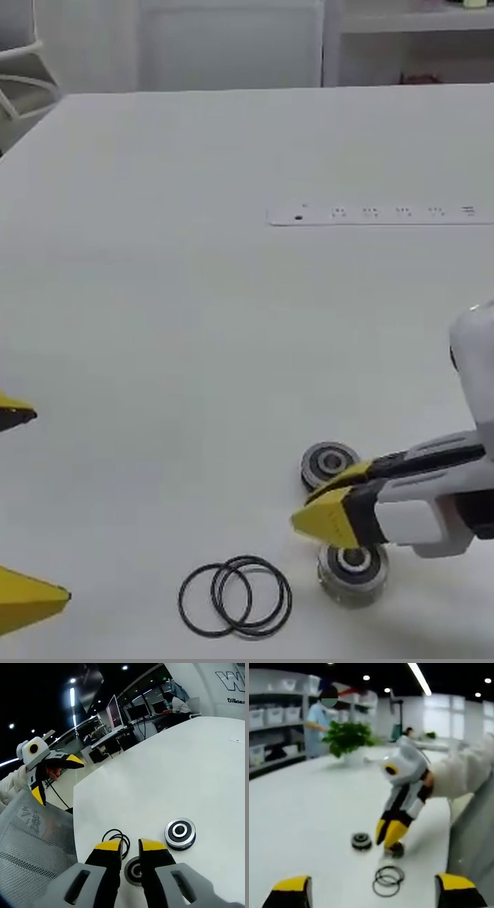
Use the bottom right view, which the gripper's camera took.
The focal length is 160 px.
How much farther than the green plant seen at 348,738 is pixel 445,707 from the camera?
134.9 inches

Say the depth of pixel 476,791.
13.2 inches

Depth to pixel 331,788, please.
25.0 inches

